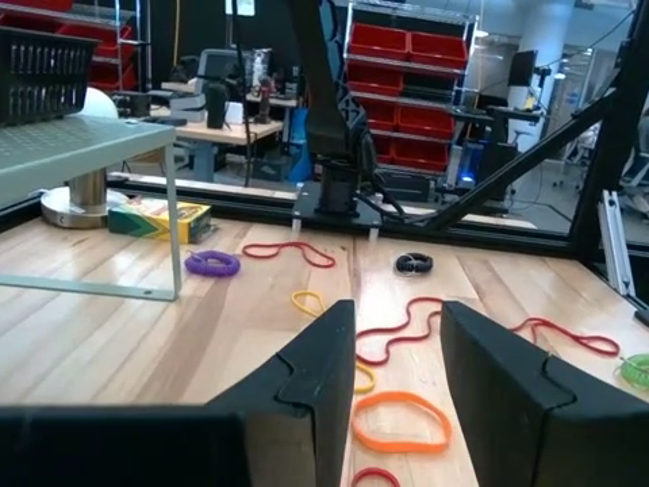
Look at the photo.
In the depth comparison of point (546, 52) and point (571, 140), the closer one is point (571, 140).
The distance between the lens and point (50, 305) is 0.374m.
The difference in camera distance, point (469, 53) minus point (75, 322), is 3.506m.
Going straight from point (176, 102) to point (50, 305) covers 1.806m.
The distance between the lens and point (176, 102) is 1.994m.
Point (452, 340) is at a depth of 0.092m.
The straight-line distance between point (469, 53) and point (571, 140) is 3.795m.
